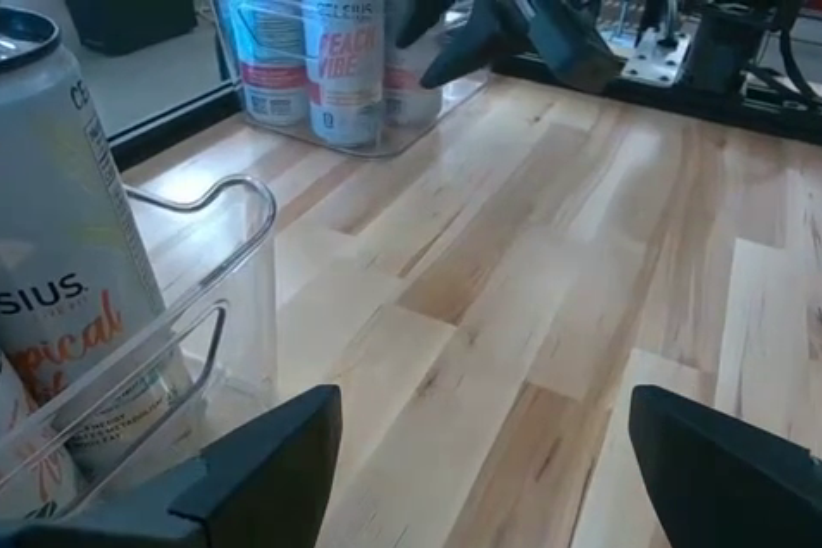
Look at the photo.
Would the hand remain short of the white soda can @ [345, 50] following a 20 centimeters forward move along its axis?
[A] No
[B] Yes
B

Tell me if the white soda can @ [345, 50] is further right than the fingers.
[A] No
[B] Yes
A

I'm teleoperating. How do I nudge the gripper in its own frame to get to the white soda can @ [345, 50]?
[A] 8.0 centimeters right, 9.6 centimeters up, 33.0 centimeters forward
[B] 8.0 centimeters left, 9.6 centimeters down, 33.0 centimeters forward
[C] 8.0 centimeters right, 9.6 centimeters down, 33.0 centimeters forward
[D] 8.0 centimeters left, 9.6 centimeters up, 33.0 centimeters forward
D

